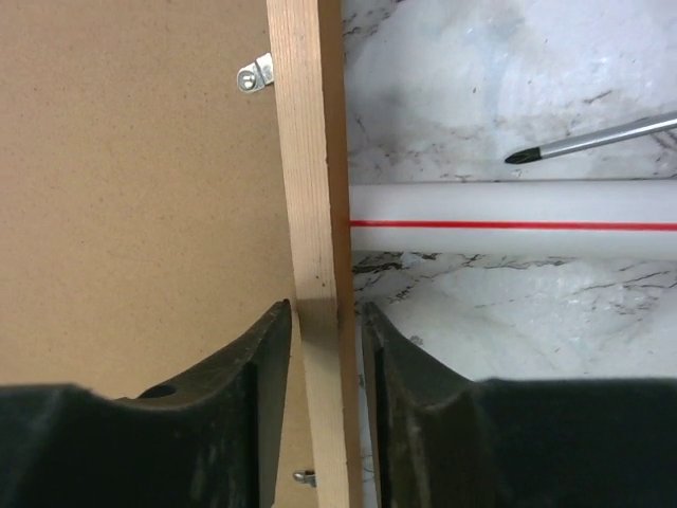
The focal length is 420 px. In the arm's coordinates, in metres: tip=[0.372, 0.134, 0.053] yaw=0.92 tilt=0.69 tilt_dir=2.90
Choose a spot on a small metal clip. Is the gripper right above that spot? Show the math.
Small metal clip: pixel (255, 76)
Where the gripper would land: (325, 311)
Gap right in the picture ≈ -0.036 m
Gap up in the picture ≈ 0.085 m
Picture right, in the arm's axes = (cos(yaw), sin(yaw)) = (cos(0.92), sin(0.92)) = (0.606, 0.796)
Picture up, in the arm's axes = (-sin(yaw), cos(yaw)) = (-0.796, 0.606)
Move = gap right × picture right + gap up × picture up = -0.036 × (0.606, 0.796) + 0.085 × (-0.796, 0.606) = (-0.089, 0.023) m
Target = tip + move = (0.372, 0.134) + (-0.089, 0.023) = (0.283, 0.157) m
Distance to move = √((-0.089)² + 0.023²) = 0.092 m
Lined up (within 0.02 m)? 0.092 ≥ 0.02, so no
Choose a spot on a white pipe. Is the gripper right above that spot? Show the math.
White pipe: pixel (572, 219)
Where the gripper would land: (325, 311)
Gap right in the picture ≈ 0.078 m
Gap up in the picture ≈ 0.034 m
Picture right, in the arm's axes = (cos(yaw), sin(yaw)) = (cos(0.92), sin(0.92)) = (0.606, 0.796)
Picture up, in the arm's axes = (-sin(yaw), cos(yaw)) = (-0.796, 0.606)
Move = gap right × picture right + gap up × picture up = 0.078 × (0.606, 0.796) + 0.034 × (-0.796, 0.606) = (0.020, 0.083) m
Target = tip + move = (0.372, 0.134) + (0.020, 0.083) = (0.392, 0.217) m
Distance to move = √(0.020² + 0.083²) = 0.085 m
Lined up (within 0.02 m)? 0.085 ≥ 0.02, so no
